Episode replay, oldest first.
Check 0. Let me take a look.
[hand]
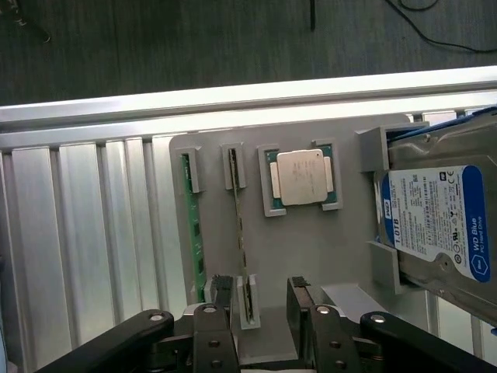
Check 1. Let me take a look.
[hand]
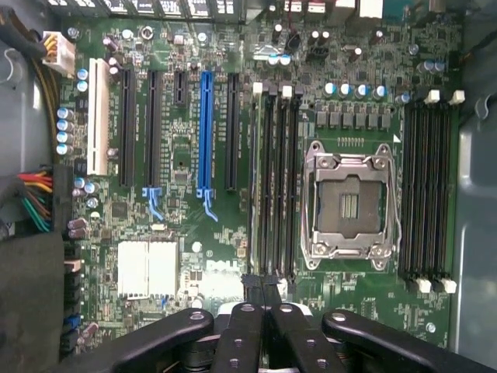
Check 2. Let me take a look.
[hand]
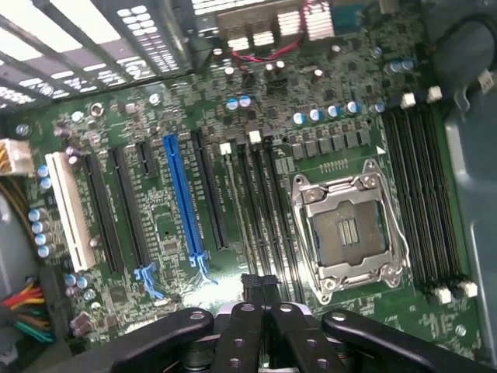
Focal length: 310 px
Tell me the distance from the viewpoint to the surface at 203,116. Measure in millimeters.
About 229 mm.
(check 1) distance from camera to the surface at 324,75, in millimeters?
About 245 mm.
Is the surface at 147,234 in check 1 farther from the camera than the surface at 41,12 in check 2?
Yes.
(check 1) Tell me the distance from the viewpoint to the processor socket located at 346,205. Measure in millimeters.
About 245 mm.
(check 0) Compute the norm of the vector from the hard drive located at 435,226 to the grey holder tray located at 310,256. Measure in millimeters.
About 106 mm.
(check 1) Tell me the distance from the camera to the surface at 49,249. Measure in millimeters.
About 201 mm.
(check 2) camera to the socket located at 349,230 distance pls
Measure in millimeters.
About 234 mm.
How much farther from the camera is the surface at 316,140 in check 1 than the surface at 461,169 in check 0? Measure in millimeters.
89 mm.
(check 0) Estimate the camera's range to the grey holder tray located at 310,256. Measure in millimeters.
About 261 mm.
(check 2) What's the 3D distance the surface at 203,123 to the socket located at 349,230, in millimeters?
About 137 mm.
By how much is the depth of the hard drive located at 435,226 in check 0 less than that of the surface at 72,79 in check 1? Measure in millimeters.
56 mm.
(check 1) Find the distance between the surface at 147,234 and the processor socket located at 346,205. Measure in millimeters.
About 160 mm.
